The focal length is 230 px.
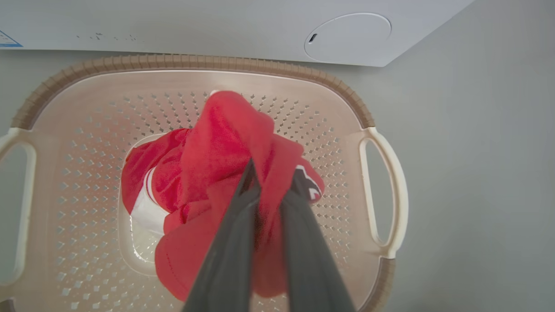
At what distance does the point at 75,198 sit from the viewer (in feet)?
0.687

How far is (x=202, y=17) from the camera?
0.250 metres

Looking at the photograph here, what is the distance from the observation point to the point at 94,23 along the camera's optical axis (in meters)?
0.248

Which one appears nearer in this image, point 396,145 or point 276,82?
point 276,82

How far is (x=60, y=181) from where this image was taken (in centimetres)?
19.2

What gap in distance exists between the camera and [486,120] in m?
0.463

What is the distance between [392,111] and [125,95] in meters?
0.414

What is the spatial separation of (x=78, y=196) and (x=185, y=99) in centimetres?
14.1

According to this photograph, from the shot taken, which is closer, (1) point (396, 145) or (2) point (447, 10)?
(2) point (447, 10)

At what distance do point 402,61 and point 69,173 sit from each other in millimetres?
539

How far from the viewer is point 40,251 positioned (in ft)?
0.566

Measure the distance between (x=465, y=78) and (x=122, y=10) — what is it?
0.618 meters

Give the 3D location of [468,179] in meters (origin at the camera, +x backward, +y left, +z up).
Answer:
(-0.430, -0.368, -0.046)

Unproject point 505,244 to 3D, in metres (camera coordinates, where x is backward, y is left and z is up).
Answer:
(-0.429, -0.444, -0.173)

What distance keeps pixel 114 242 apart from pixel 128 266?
34 mm

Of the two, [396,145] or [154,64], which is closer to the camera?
[154,64]

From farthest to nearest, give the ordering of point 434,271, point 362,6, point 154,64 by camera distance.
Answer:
point 434,271, point 362,6, point 154,64

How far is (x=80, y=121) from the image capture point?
0.197 meters

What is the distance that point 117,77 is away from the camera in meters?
0.192

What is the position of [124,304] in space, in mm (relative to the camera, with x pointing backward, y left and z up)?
(-217, 149, -146)

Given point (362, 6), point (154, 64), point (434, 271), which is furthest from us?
point (434, 271)

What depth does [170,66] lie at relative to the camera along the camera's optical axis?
0.198 meters

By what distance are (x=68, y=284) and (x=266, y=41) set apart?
335mm
